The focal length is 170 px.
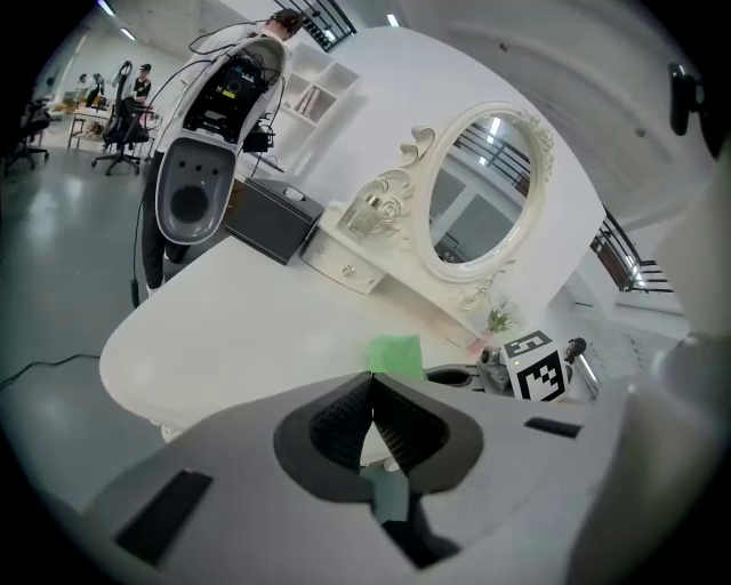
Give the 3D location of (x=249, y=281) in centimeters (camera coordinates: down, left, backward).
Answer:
(-1.0, 15.5, -19.9)

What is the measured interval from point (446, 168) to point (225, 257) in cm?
360.4

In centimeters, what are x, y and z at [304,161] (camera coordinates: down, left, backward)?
(-127.5, 63.5, -143.5)

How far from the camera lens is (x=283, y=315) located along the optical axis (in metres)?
0.20

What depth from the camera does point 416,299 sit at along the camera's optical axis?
60.4cm

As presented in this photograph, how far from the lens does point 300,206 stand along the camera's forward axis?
0.26 meters

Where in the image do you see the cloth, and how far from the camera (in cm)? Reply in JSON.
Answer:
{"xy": [398, 352], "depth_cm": 21.6}

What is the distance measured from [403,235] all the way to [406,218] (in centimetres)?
4.8

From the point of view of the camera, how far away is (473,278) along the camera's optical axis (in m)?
0.59

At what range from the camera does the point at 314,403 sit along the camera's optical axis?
66 millimetres

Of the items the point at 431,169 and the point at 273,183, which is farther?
the point at 431,169

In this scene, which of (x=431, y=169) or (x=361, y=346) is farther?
(x=431, y=169)

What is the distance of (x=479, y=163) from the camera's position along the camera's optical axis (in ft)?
7.71

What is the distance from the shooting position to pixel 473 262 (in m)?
0.61

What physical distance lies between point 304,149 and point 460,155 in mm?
2761

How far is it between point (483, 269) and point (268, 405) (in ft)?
2.35

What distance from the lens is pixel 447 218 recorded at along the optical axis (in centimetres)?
289.5

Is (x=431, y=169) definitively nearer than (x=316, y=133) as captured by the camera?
Yes
